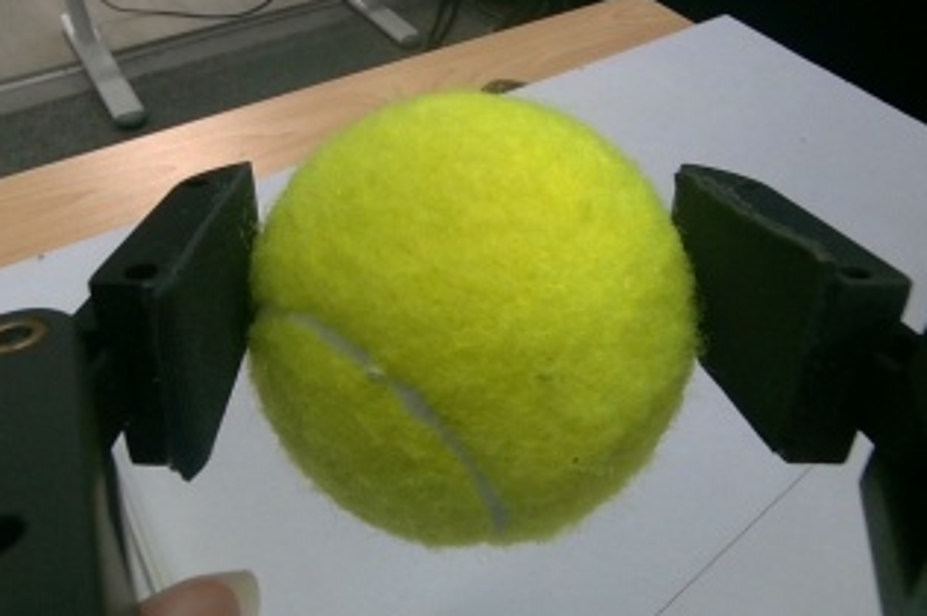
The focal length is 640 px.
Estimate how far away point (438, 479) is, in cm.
8.6
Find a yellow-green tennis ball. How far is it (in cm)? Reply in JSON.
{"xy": [470, 332], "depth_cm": 8.1}
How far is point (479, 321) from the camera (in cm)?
8.1
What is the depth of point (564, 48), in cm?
57.2
